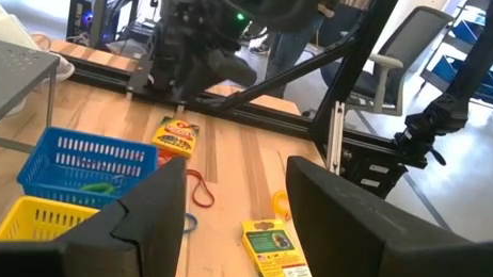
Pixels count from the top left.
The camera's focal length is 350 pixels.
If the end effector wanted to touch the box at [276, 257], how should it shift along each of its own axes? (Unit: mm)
76 mm to the right, 274 mm down, 254 mm forward.

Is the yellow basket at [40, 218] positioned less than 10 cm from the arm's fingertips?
Nope.

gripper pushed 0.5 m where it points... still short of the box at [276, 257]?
Nope.

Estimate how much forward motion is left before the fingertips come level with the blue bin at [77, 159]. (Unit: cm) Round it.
Approximately 33 cm.

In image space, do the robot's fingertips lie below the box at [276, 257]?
Nope.

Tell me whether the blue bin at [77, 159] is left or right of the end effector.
Left.

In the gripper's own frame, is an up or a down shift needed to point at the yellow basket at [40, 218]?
Down.

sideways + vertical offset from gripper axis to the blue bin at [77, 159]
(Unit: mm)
194 mm to the left, 172 mm down.

